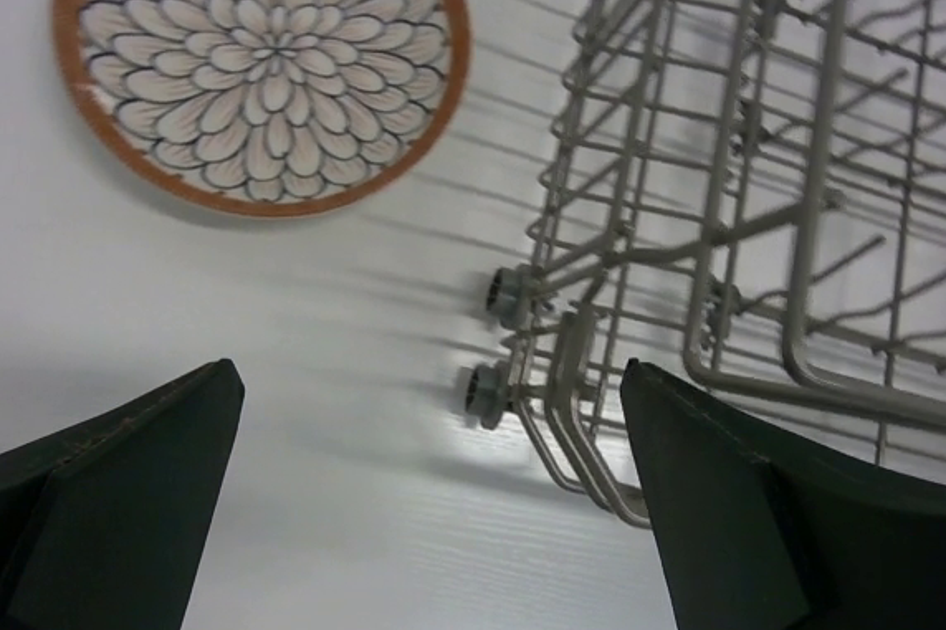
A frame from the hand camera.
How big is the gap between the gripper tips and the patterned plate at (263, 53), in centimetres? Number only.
27.0

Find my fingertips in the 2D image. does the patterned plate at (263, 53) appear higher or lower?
higher

